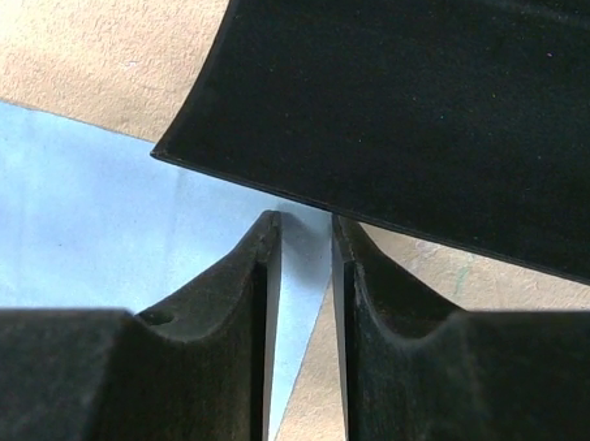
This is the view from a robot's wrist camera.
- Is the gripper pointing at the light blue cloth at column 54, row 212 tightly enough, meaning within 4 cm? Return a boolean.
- false
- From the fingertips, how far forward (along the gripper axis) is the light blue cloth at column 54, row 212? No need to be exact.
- 0.01 m
